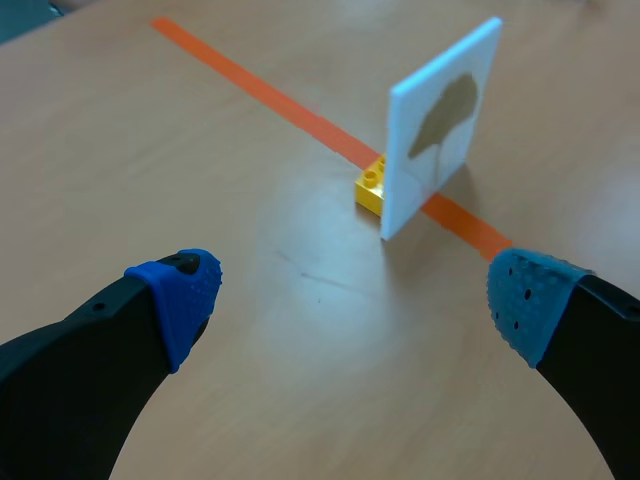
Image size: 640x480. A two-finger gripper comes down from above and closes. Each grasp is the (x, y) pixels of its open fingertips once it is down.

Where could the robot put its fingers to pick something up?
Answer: [[379, 103], [521, 93]]

